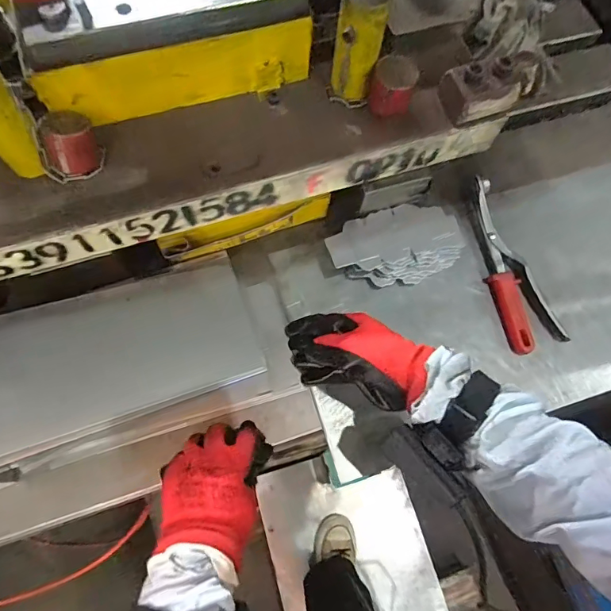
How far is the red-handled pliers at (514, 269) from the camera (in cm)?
50.7
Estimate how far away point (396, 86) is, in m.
0.386
